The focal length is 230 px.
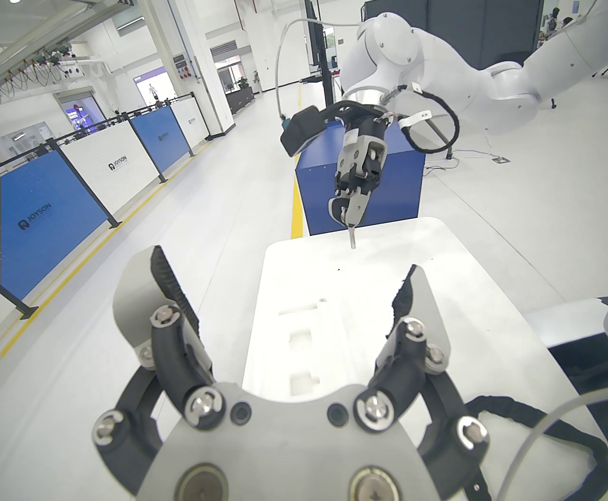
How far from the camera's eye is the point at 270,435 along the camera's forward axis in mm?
54

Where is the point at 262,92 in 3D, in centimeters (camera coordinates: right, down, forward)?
(-89.4, -512.0, 701.5)

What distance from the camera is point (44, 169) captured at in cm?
217.4

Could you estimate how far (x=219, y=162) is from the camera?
4.077 metres

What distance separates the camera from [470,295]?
20.04 inches

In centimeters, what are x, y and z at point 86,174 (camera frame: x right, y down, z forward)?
(-251.5, -99.1, 265.3)

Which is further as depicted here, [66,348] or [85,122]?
[85,122]

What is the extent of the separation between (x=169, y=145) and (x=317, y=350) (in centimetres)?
505.2

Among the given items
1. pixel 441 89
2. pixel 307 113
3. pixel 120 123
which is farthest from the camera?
pixel 120 123

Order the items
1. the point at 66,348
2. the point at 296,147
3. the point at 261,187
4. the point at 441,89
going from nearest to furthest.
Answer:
1. the point at 296,147
2. the point at 441,89
3. the point at 66,348
4. the point at 261,187

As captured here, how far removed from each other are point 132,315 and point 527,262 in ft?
5.894

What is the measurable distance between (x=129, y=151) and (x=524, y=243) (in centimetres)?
464.0

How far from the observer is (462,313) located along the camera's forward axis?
0.482 metres

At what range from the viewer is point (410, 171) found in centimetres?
70.9

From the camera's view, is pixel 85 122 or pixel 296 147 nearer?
pixel 296 147

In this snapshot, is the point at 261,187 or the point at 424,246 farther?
the point at 261,187

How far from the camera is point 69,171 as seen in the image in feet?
8.001

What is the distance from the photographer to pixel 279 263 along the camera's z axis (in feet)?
2.472

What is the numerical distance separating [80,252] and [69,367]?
176.5 centimetres

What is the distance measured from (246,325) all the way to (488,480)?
1.202 m

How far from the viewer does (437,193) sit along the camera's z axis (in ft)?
6.218

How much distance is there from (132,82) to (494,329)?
26.860ft

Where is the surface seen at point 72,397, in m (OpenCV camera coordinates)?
(-1.244, 0.817, 1.186)
